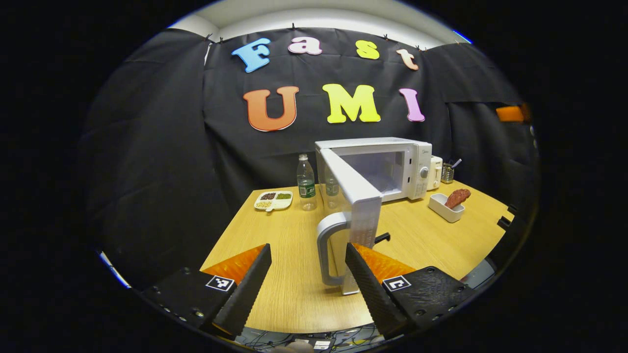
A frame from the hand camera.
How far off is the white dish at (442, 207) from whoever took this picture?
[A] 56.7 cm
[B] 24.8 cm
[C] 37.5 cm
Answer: C
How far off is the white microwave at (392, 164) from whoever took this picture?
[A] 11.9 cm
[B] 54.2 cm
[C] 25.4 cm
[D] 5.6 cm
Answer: B
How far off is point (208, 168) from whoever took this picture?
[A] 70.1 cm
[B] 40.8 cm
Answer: A
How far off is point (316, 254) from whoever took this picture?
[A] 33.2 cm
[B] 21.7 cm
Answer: A
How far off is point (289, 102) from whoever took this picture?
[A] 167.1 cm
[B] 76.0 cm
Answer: B
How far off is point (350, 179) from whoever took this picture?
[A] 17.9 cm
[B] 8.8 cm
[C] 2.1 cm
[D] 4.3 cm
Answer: A
